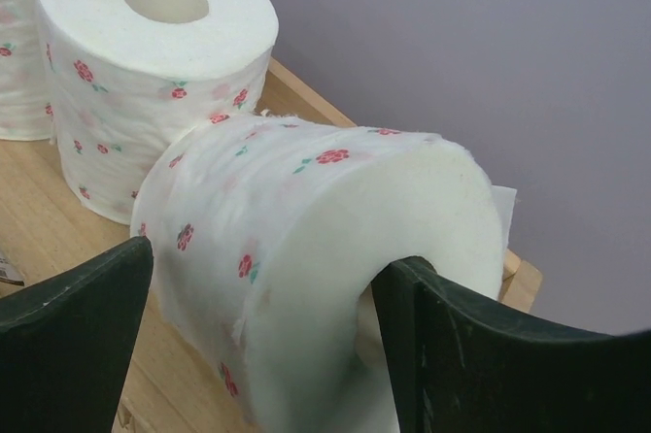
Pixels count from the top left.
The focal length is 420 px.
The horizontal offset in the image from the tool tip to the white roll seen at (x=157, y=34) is 4cm left.
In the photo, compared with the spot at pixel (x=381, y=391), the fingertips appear higher.
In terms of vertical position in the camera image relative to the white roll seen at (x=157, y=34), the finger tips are further down.
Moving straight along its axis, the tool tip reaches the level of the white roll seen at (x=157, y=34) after 8cm.
